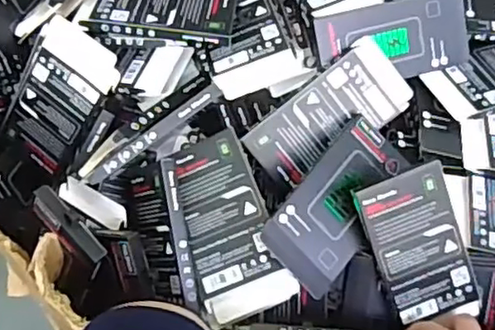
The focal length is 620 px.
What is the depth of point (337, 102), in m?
0.589
